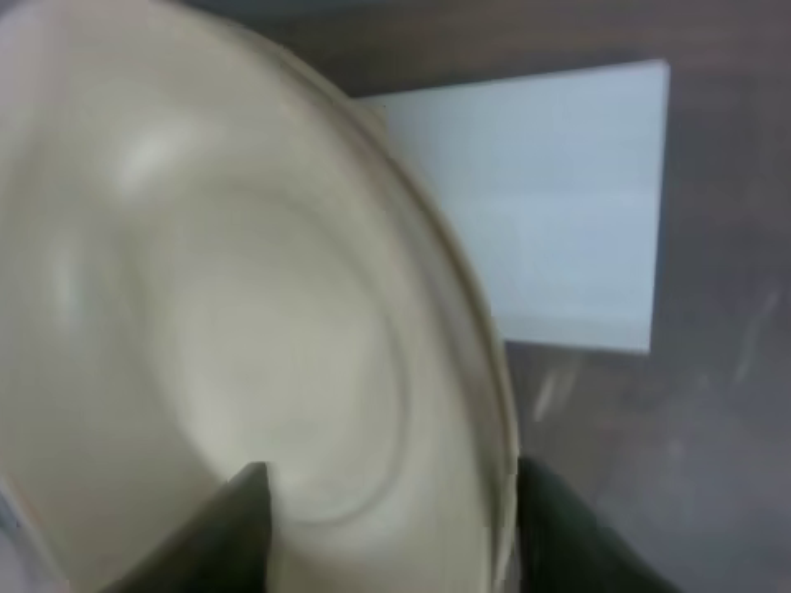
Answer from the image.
Suppose someone pokes the bowl seen at (188, 297) so it slides right in the picture; does it go toward the centre or away from the centre of the frame?
Toward the centre.
Would you need to add to the white label seen at (551, 196)'s x-coordinate to reach the centre's x?
No.
